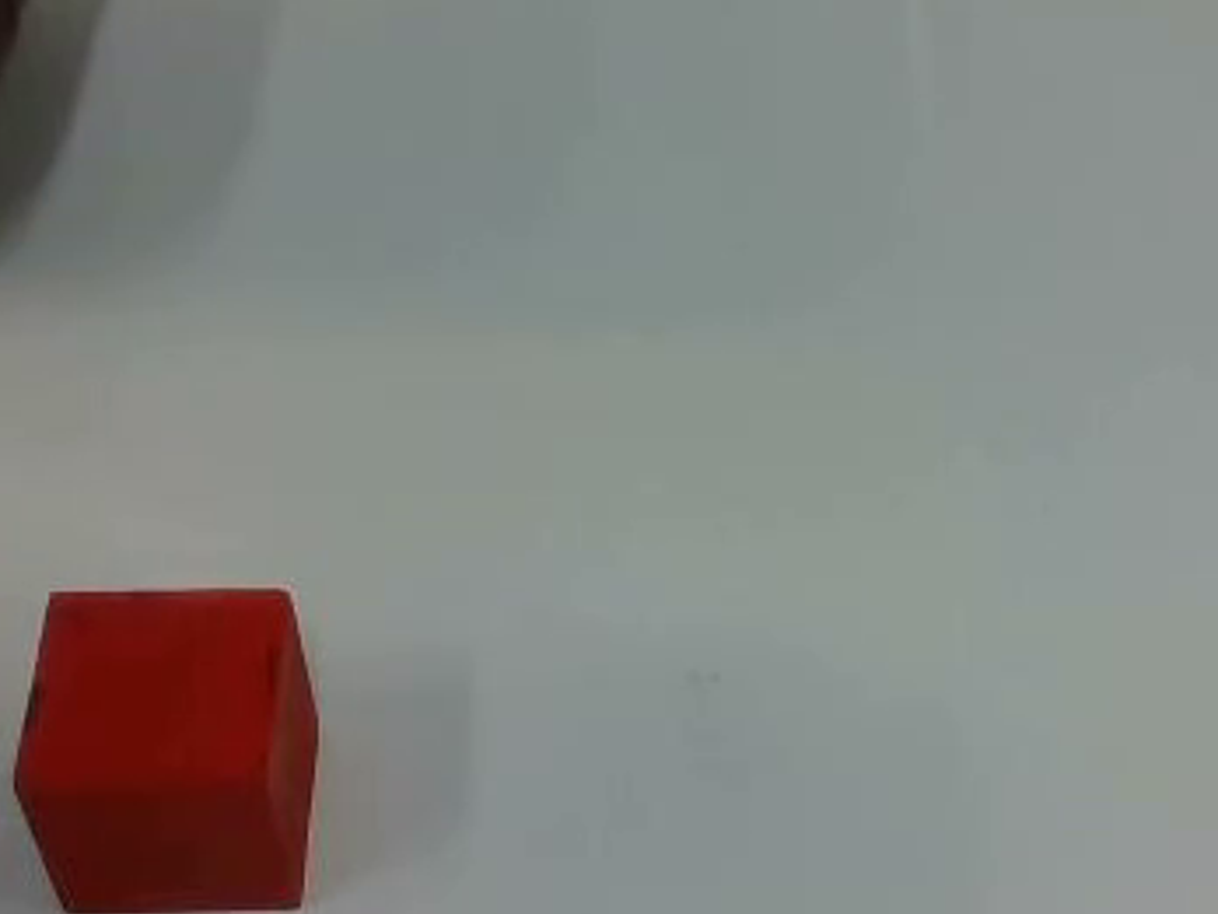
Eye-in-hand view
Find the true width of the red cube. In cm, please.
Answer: 6.0 centimeters
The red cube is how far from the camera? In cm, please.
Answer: 40.2 centimeters
